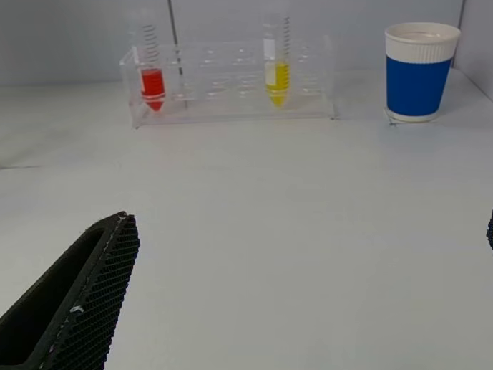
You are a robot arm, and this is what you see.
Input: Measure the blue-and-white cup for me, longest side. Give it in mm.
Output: 110 millimetres.
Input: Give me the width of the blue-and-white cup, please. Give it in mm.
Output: 64 millimetres.
